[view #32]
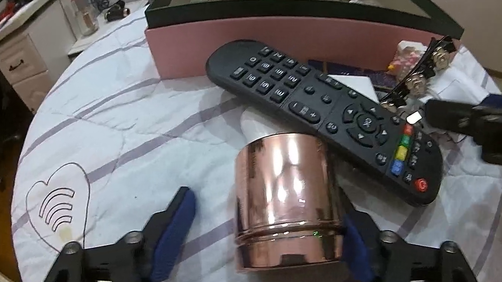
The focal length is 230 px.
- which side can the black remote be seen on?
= right
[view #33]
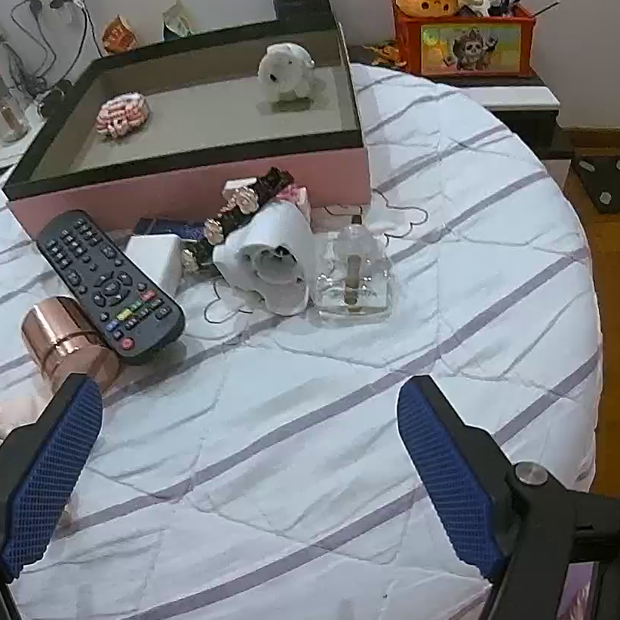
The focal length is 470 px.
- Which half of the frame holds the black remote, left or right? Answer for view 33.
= left
